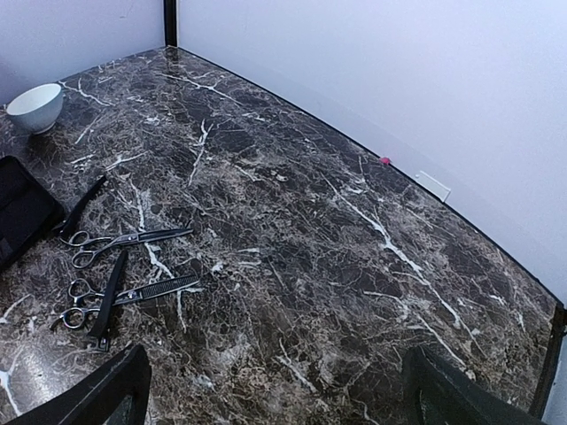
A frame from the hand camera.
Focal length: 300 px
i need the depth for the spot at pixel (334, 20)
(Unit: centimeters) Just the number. 44.6
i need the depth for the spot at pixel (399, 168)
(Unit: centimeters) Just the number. 50.3
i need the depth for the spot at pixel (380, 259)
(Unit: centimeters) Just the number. 34.5
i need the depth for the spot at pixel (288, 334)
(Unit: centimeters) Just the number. 27.3
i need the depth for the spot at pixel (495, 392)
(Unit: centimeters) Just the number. 23.3
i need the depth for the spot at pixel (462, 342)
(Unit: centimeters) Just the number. 27.6
